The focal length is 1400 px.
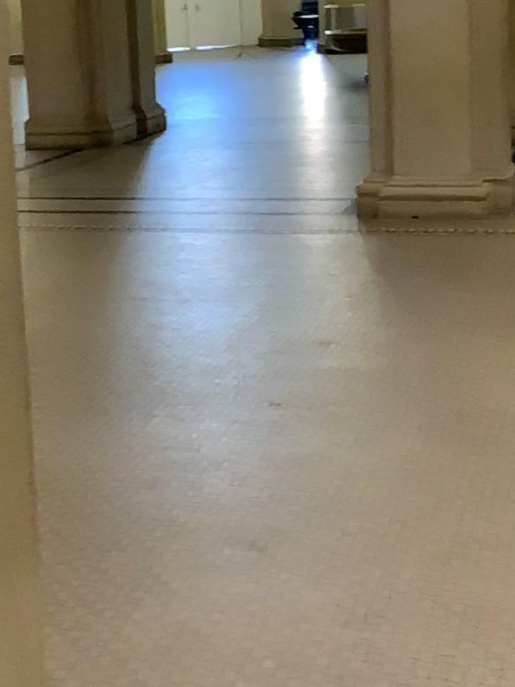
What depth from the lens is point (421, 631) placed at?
357 centimetres

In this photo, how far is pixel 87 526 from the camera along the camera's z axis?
14.0 ft

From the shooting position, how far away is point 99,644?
11.6 feet

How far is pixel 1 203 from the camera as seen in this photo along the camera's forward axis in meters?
1.91

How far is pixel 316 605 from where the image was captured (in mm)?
3724

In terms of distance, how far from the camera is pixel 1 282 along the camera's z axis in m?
1.94
